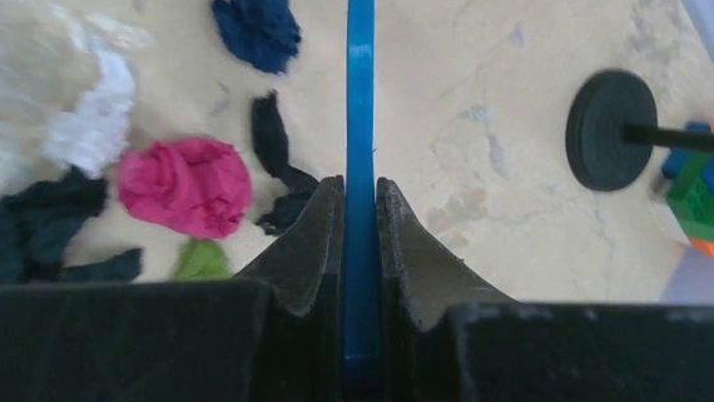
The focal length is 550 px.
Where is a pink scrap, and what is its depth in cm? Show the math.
Location: (186, 193)
Edges: (119, 188), (251, 188)
Size in pixels = 251 - 119 = 132 px
Actual size ≈ 6.7 cm
Depth = focal length * actual size / size in pixels = 550 * 6.7 / 132 = 27.9 cm
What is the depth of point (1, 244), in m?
0.248
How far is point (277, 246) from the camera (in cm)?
9.4
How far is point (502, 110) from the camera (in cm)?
42.0
